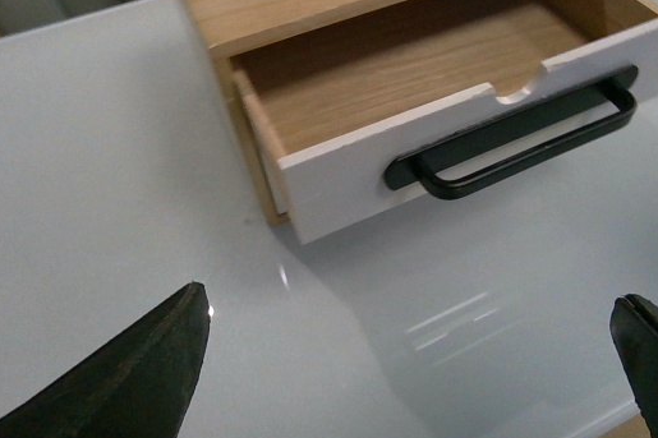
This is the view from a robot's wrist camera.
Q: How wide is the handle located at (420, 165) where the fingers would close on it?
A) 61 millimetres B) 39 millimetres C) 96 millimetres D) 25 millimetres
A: B)
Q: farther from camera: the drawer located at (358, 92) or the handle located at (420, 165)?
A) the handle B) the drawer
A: B)
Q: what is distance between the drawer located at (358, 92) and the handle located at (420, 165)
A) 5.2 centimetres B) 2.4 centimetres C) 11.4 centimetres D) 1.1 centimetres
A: C)
